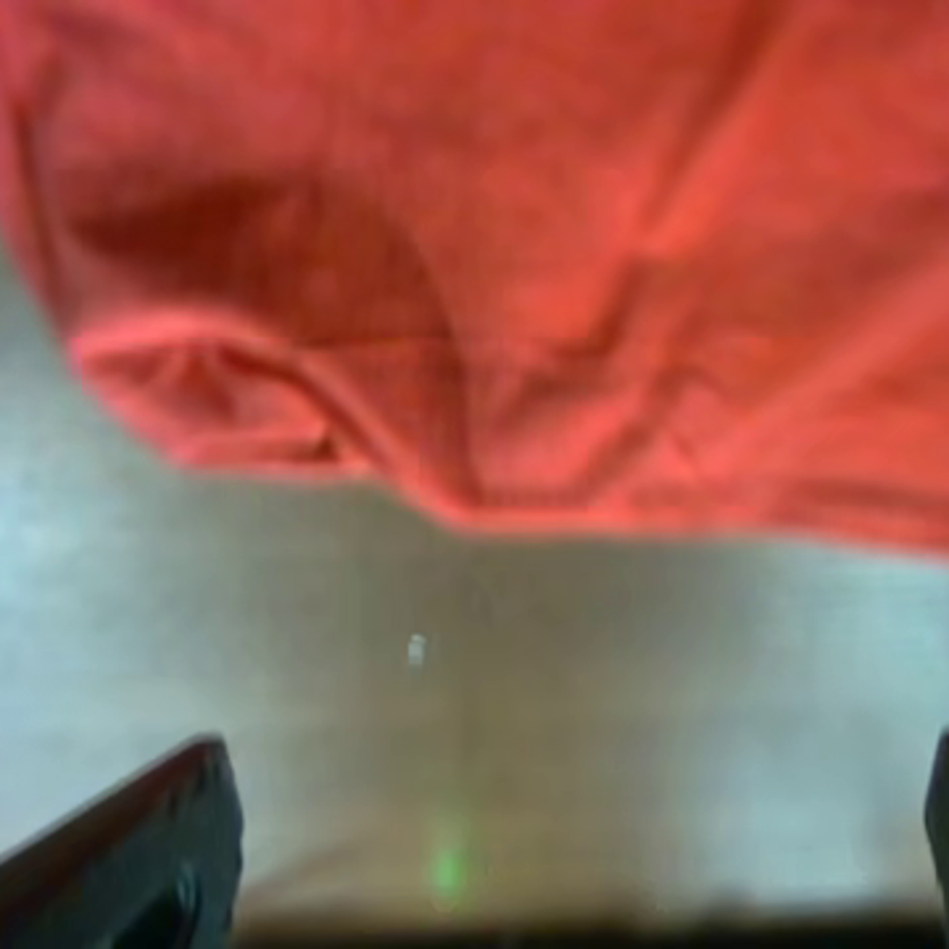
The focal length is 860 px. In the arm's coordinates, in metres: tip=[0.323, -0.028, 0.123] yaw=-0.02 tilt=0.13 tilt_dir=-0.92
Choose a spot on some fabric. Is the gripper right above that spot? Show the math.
Fabric: at (931, 275)
Going straight down, the gripper lands at: (544, 326)
Gap right in the image: about 0.095 m
Gap up in the image: about 0.011 m
Image right, in the arm's axes = (cos(yaw), sin(yaw)) = (cos(-0.02), sin(-0.02)) = (1.000, -0.020)
Image up, in the arm's axes = (-sin(yaw), cos(yaw)) = (0.020, 1.000)
Move = gap right * image right + gap up * image up = 0.095 * (1.000, -0.020) + 0.011 * (0.020, 1.000) = (0.095, 0.009) m
New position = tip + move = (0.323, -0.028) + (0.095, 0.009) = (0.418, -0.019) m
Length of the move = sqrt(0.095^2 + 0.009^2) = 0.095 m
Lined up (within 0.02 m)? 0.095 >= 0.02, so no
